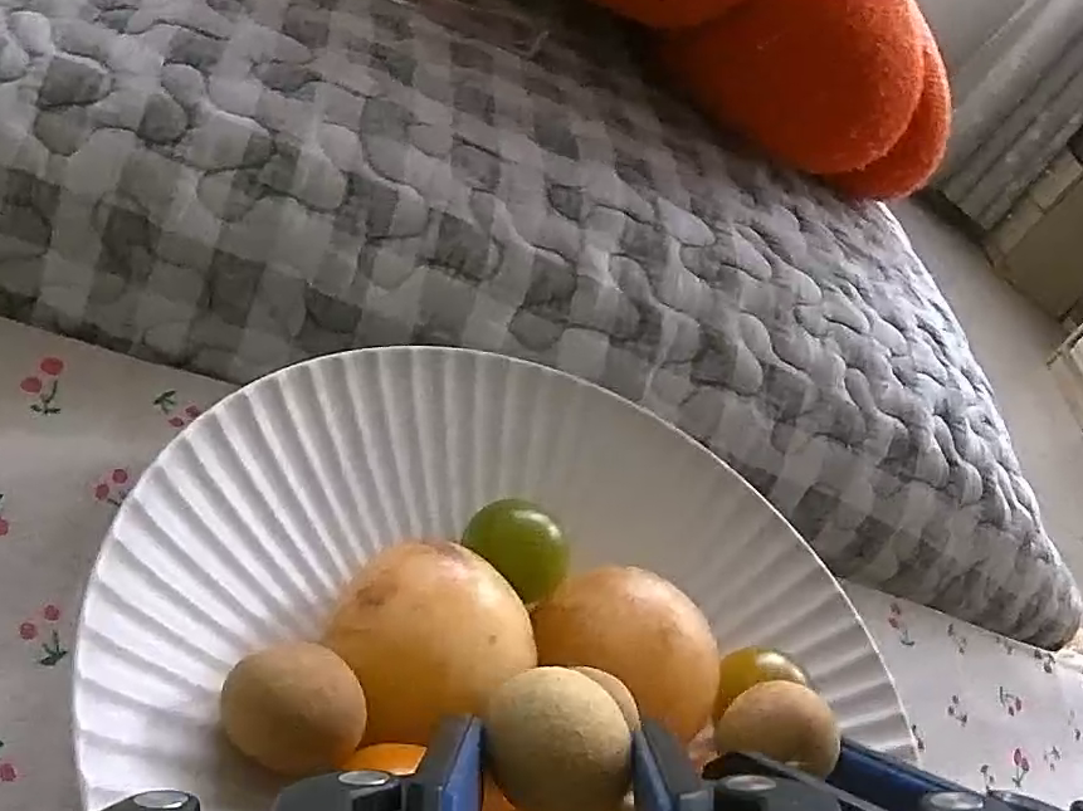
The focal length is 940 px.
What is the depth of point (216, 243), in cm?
23.1
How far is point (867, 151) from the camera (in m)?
0.36
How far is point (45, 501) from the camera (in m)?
0.20
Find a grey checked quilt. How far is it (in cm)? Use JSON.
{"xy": [208, 118], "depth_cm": 22.5}
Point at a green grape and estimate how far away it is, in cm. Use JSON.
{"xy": [516, 546], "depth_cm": 22.3}
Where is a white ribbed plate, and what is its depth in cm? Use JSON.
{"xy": [283, 496], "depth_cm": 20.7}
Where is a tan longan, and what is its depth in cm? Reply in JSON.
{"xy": [560, 743], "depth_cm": 14.3}
